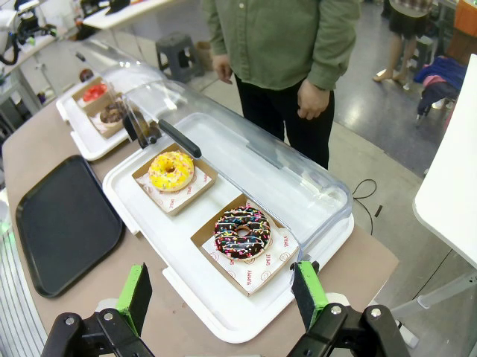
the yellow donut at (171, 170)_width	3.5 in
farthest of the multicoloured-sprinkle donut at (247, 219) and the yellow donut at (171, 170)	The yellow donut
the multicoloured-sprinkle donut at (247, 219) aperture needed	3.5 in
